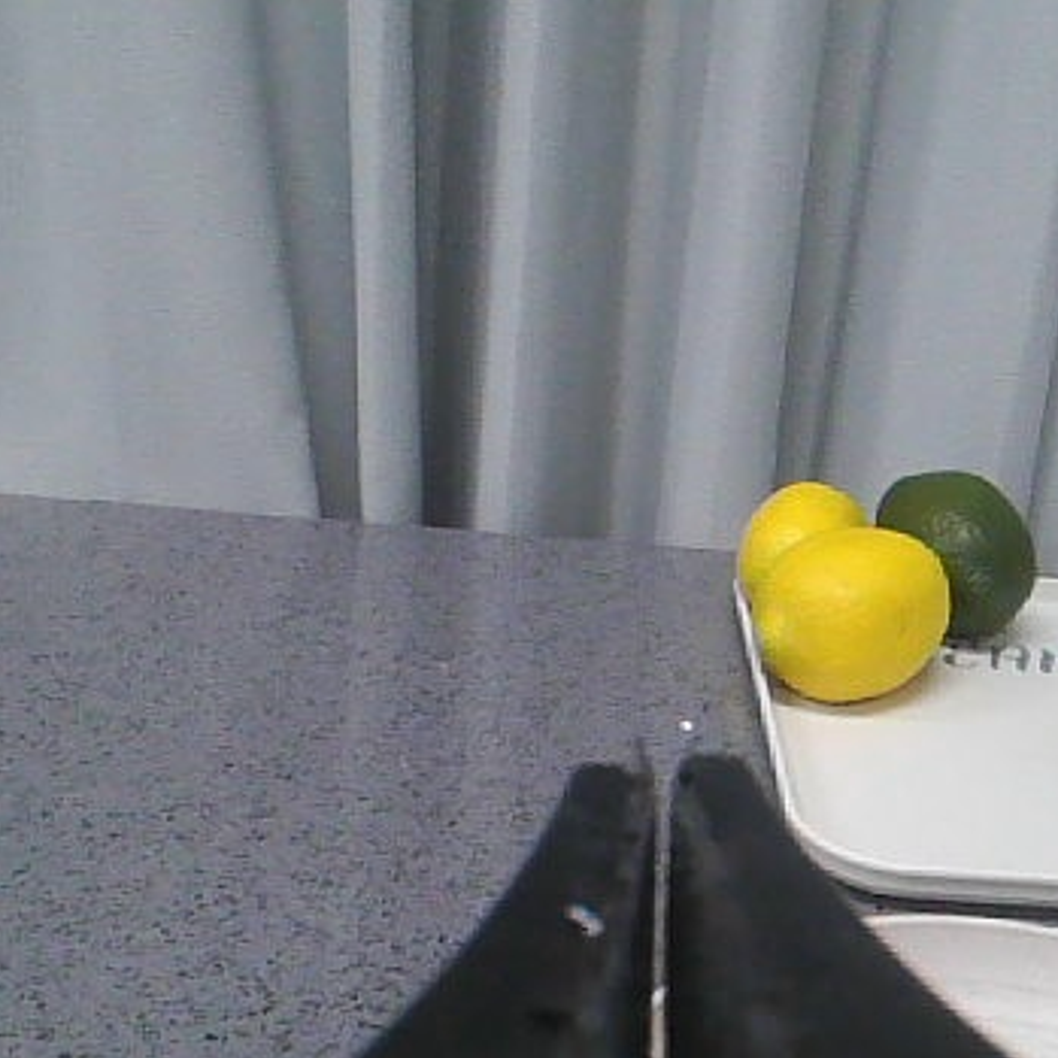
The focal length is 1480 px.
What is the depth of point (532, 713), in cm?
53.9
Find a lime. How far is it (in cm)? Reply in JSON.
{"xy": [962, 516], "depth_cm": 61.3}
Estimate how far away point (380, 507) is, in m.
0.741
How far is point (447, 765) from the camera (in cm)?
49.6
